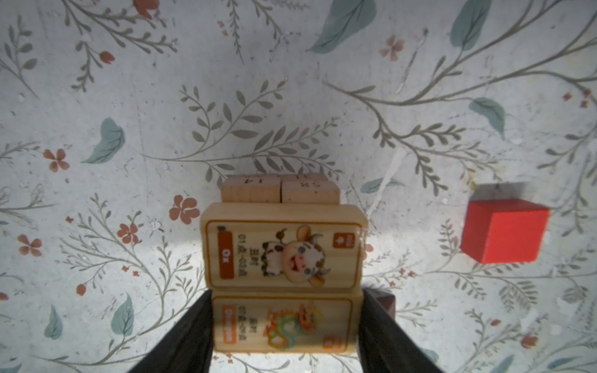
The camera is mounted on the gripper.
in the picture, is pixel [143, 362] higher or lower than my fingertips lower
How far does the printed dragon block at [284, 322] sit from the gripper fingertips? 1.1 cm
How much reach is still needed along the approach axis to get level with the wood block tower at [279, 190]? 1.3 cm
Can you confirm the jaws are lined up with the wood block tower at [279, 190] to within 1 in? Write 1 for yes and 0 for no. 0
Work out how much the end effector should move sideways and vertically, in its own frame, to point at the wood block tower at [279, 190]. left 0.2 cm and up 4.6 cm
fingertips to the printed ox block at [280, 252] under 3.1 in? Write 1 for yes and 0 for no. 1
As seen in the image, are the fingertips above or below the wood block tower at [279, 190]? below
